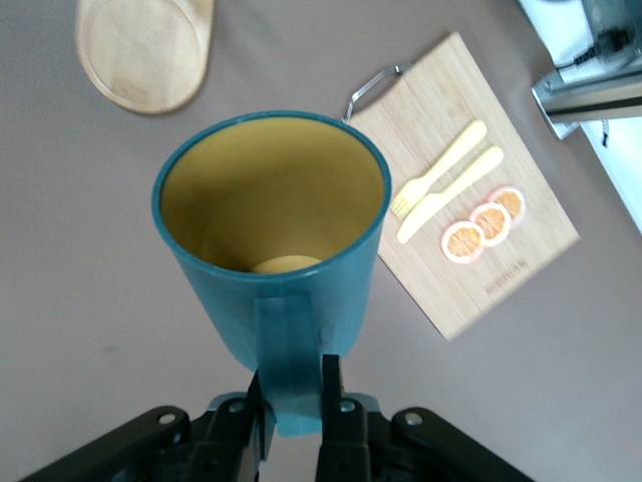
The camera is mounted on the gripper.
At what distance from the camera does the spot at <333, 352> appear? 165 millimetres.
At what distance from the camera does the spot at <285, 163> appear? 172 millimetres.
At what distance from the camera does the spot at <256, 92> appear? 464 millimetres.
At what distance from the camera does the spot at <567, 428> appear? 649 millimetres.
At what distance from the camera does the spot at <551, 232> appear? 542 millimetres.
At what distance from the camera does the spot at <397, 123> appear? 478 millimetres.
